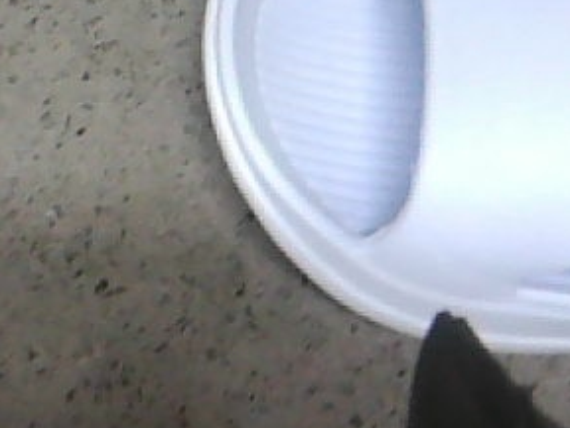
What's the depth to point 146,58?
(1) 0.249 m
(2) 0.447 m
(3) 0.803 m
1
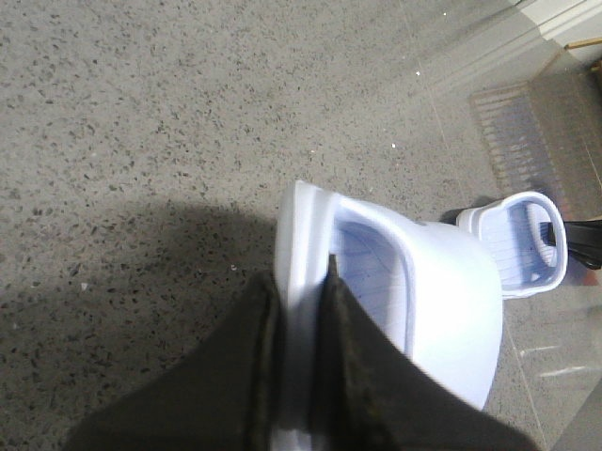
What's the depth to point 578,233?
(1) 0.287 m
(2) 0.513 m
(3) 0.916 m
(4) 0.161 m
2
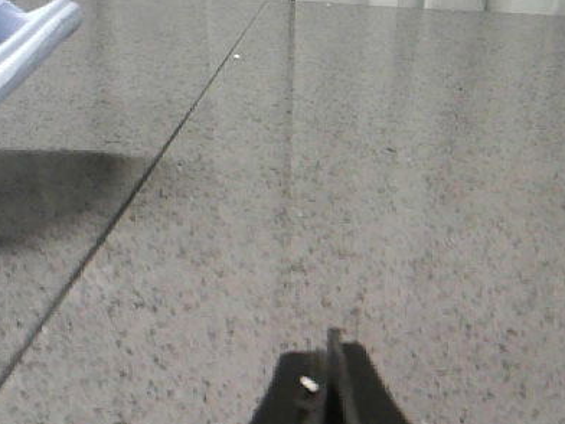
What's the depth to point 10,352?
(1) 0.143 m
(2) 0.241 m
2
